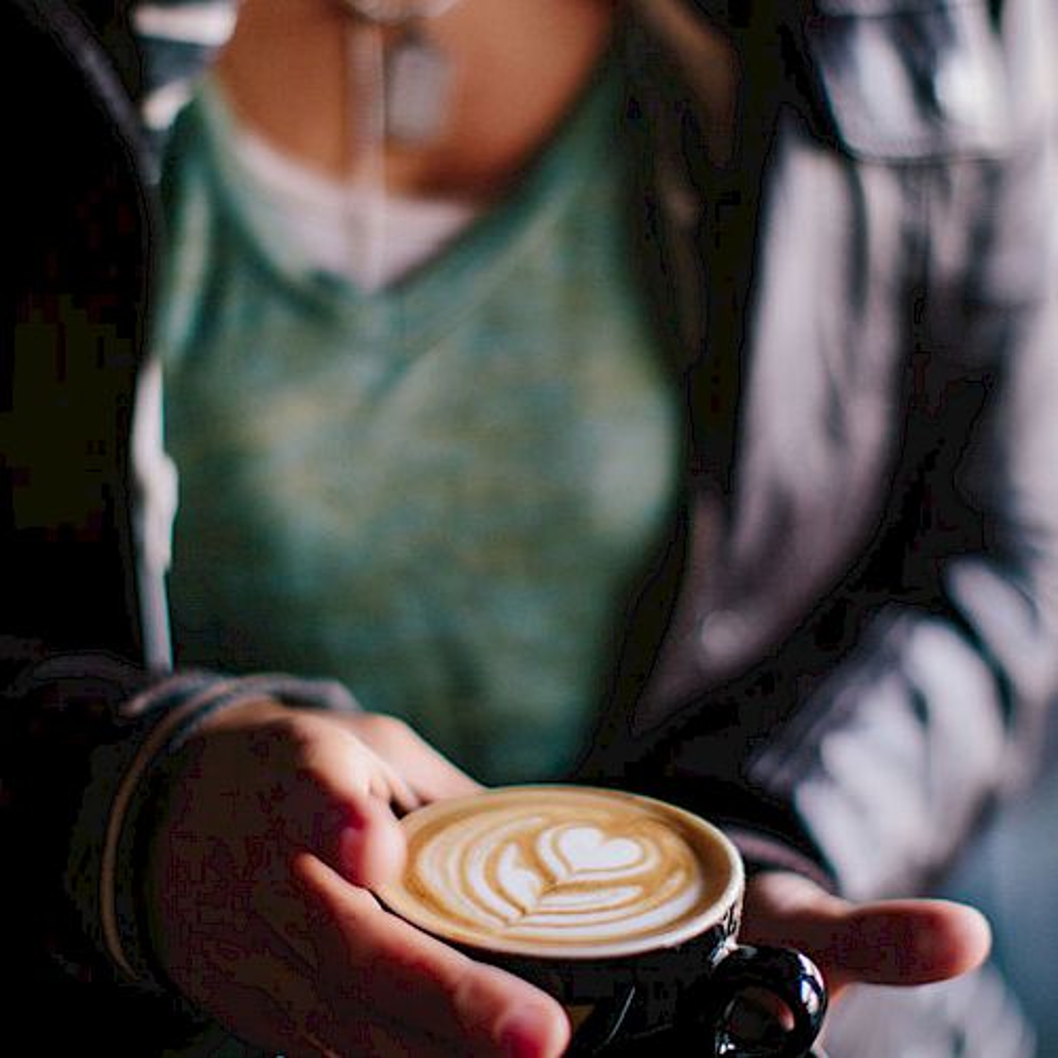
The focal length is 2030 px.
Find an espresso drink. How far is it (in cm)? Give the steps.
Pixel: (566, 872)
Edges: (384, 889), (739, 877)
Size in pixels = √((739 - 384)² + (889 - 877)²) = 355 px
Physical size ≈ 9.1 cm
Distance from the camera = focal length × physical size / size in pixels = 2030 × 9.1 / 355 = 52.0 cm
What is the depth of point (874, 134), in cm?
76.6
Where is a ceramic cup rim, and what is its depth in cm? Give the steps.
Pixel: (574, 949)
Edges: (375, 894), (743, 885)
Size in pixels = √((743 - 375)² + (894 - 885)²) = 368 px
Physical size ≈ 8.9 cm
Distance from the camera = focal length × physical size / size in pixels = 2030 × 8.9 / 368 = 49.1 cm
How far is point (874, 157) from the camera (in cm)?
77.0
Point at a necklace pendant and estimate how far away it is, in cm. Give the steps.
Pixel: (415, 89)
Edges: (413, 26), (413, 144)
Size in pixels = 144 - 26 = 118 px
Physical size ≈ 4.3 cm
Distance from the camera = focal length × physical size / size in pixels = 2030 × 4.3 / 118 = 74.0 cm
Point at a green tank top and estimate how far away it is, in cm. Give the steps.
Pixel: (417, 451)
Edges: (214, 108), (494, 781)
Size in pixels = √((494 - 214)² + (781 - 108)²) = 729 px
Physical size ≈ 26.2 cm
Distance from the camera = focal length × physical size / size in pixels = 2030 × 26.2 / 729 = 73.0 cm
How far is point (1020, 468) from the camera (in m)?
0.783
